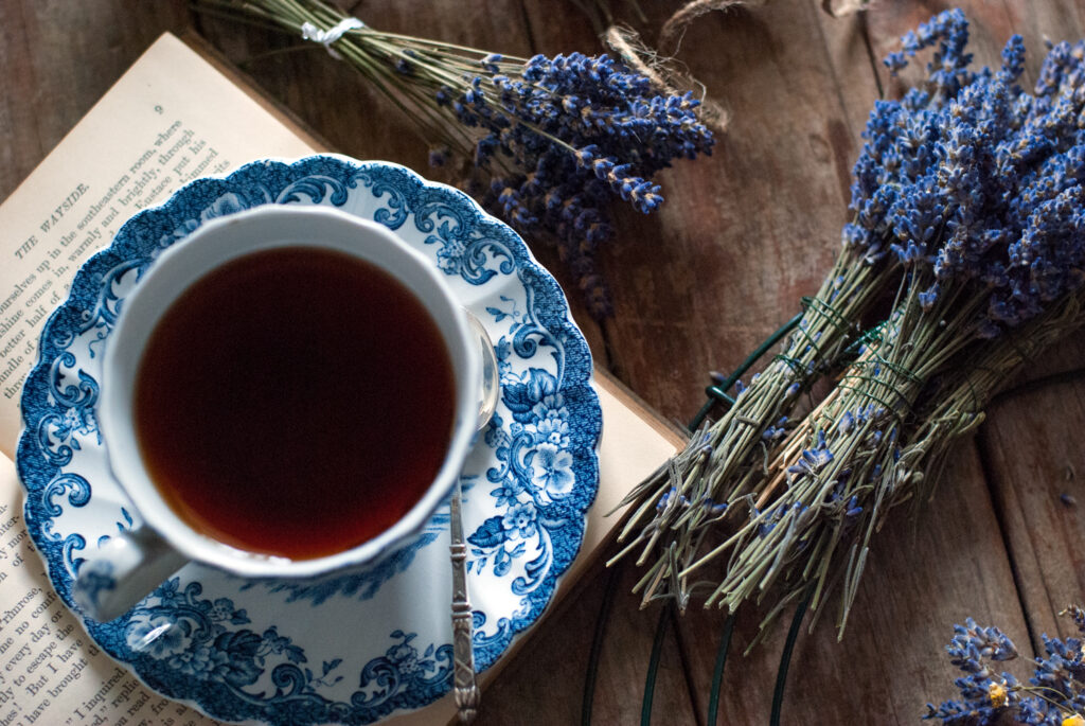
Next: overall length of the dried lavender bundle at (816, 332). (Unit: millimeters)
180

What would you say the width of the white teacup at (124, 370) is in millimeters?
82

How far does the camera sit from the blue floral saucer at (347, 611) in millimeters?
331

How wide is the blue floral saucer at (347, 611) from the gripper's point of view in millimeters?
140

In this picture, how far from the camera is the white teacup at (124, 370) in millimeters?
300

